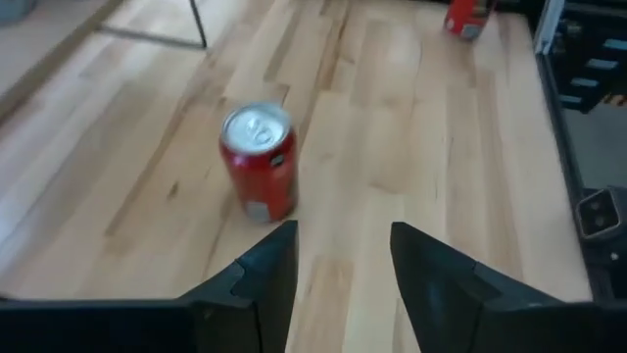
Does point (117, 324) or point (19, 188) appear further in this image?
point (19, 188)

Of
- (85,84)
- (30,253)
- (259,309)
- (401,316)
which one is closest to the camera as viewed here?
(259,309)

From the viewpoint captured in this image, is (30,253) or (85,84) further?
(85,84)

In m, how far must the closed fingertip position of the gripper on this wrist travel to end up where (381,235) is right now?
0.238

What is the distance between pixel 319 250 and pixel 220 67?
1.051ft

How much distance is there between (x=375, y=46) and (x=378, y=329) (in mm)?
418

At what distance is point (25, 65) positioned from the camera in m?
0.447

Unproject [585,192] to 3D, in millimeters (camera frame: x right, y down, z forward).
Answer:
(312, 15, 364)

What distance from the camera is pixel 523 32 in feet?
1.772

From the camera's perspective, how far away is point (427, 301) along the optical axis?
78mm

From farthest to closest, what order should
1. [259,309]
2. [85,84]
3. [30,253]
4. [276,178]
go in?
[85,84]
[30,253]
[276,178]
[259,309]

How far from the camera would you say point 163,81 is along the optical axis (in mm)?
456

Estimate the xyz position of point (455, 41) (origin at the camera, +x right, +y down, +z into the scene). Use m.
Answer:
(0.230, -0.229, 0.523)

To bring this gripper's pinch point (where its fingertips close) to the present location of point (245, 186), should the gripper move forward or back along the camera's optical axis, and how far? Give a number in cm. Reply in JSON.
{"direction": "forward", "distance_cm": 16.7}

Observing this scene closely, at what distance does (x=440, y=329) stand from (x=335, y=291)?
0.799ft

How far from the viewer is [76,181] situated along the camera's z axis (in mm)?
364

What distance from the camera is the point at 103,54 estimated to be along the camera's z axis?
485 mm

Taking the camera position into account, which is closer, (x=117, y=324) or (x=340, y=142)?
(x=117, y=324)

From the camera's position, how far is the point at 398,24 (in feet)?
1.791

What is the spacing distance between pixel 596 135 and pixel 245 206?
47.2cm

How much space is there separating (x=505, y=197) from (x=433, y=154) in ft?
0.309

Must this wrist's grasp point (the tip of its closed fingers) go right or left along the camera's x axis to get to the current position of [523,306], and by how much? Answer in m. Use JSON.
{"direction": "right", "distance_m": 0.024}

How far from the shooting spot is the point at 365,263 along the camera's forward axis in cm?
32.0

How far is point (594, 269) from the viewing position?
318 millimetres

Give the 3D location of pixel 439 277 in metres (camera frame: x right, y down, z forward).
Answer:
(0.028, 0.022, 0.072)

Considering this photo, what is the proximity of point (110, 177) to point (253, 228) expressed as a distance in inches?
7.26

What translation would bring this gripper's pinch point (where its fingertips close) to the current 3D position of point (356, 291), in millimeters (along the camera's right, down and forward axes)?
(28, 89, 196)
